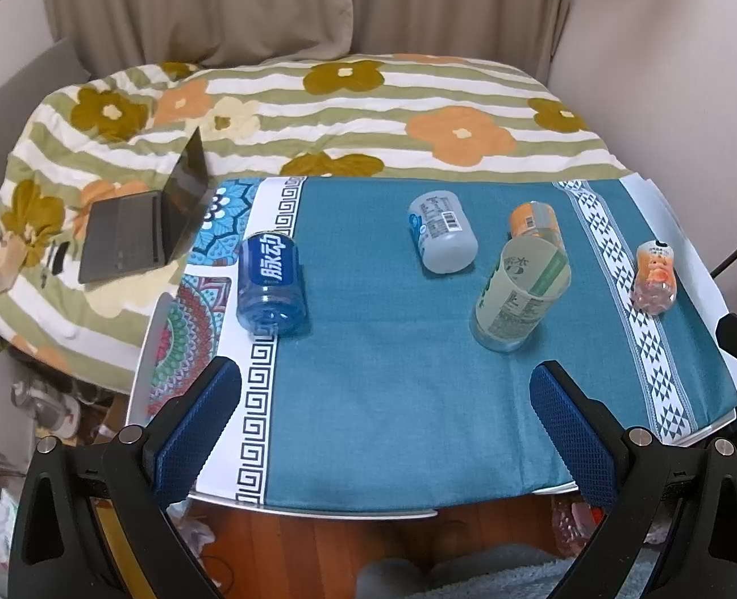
Answer this for the image: the blue cup @ (271, 283) closer to the camera than the flowered quilt @ (390, 129)? Return JSON.
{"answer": true}
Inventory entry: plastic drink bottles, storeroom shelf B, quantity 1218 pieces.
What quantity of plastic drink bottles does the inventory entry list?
1218 pieces
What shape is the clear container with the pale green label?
It is roughly a cylinder.
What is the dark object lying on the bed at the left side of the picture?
It is an open laptop.
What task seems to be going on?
Handling bottles on a table with grippers
